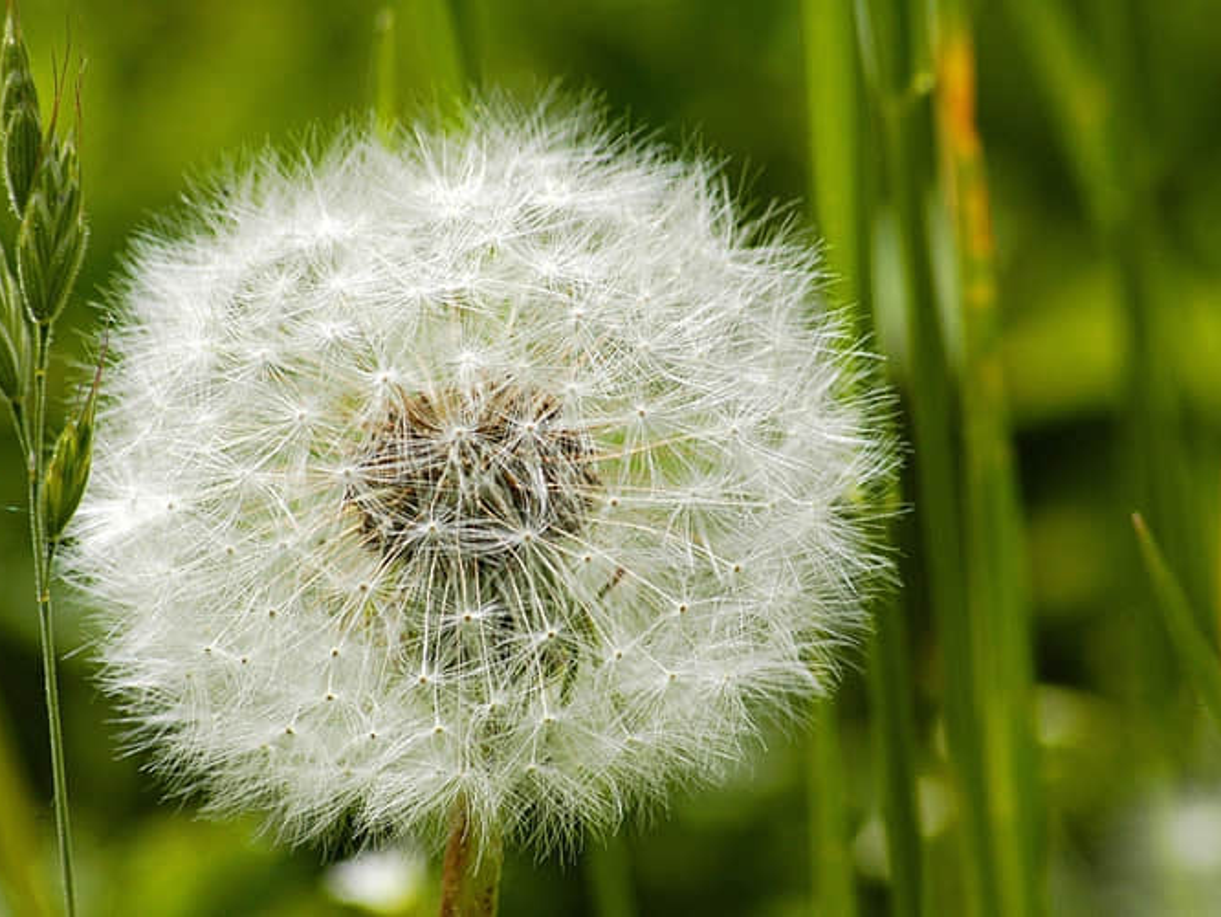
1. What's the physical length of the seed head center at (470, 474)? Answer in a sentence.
That's around 13 mm.
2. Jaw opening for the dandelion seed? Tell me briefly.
45 mm
